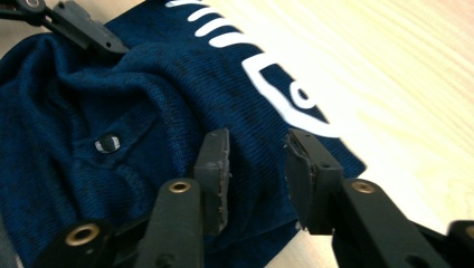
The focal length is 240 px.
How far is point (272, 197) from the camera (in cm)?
11.2
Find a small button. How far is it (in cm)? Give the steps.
Pixel: (106, 143)
Opposite edges: (95, 147), (119, 141)
Apparent span = sqrt((119 - 95)**2 + (147 - 141)**2) = 25 px
Actual span ~ 1.4 cm
Depth = focal length * actual span / apparent span = 240 * 1.4 / 25 = 13.4 cm
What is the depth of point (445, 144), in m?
0.182
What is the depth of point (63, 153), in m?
0.150
